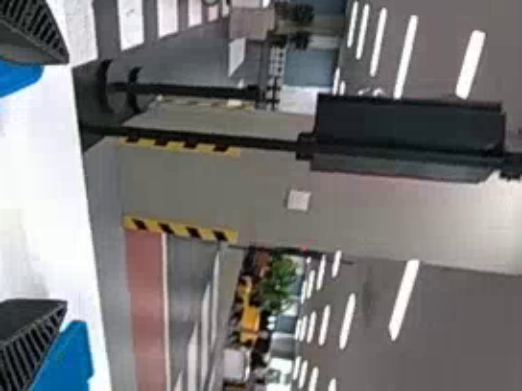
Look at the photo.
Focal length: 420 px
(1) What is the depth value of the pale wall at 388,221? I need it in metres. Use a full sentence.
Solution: From the lens, the pale wall at 388,221 is about 2.603 m away.
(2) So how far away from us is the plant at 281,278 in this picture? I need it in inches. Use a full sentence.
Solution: Relative to the camera, the plant at 281,278 sits at a depth of 442.3 in.
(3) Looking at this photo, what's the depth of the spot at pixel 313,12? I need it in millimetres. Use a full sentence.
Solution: The depth of the spot at pixel 313,12 is 11286 mm.
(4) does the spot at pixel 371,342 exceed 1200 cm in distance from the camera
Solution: No.
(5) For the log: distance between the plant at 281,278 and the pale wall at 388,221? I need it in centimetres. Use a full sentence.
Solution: As the crow flies, the plant at 281,278 to the pale wall at 388,221 is 887.9 cm.
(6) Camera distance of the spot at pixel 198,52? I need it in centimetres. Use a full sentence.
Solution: The spot at pixel 198,52 appears at a camera distance of 439.0 cm.
